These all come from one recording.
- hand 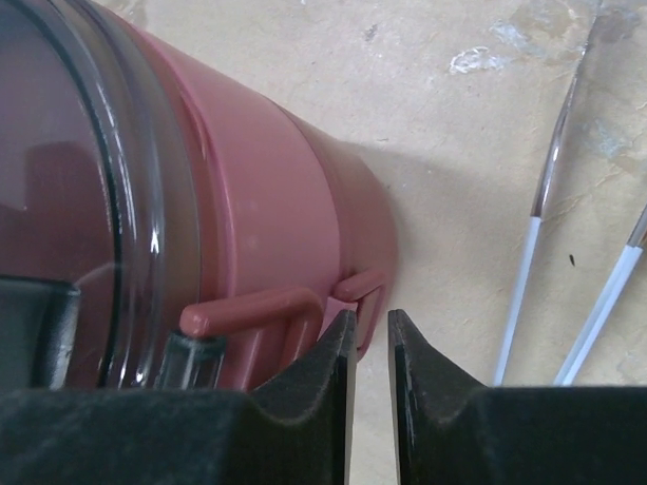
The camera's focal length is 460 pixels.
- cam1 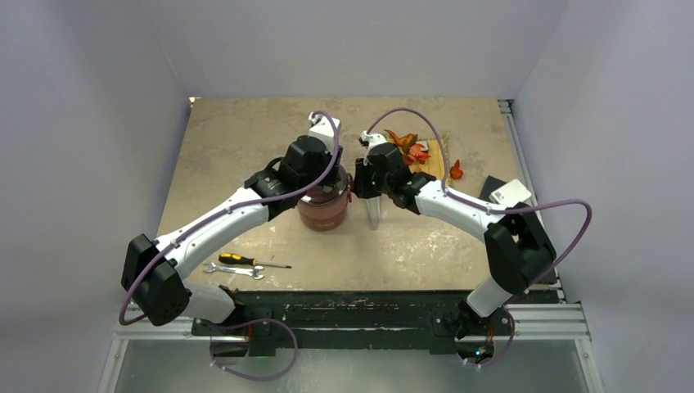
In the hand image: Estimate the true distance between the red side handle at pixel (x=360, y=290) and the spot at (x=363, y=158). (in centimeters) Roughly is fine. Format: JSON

{"estimate_cm": 12}

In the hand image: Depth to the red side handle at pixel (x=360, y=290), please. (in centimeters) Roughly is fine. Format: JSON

{"estimate_cm": 17}

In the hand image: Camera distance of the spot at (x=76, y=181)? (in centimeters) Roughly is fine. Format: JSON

{"estimate_cm": 12}

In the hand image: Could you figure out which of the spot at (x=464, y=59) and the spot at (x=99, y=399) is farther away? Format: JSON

{"estimate": "spot at (x=464, y=59)"}

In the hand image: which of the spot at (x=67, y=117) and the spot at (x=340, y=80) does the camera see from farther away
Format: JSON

{"estimate": "spot at (x=340, y=80)"}

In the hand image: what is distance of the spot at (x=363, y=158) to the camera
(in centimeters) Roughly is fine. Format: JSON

{"estimate_cm": 27}

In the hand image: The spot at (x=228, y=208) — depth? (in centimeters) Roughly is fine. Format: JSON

{"estimate_cm": 13}

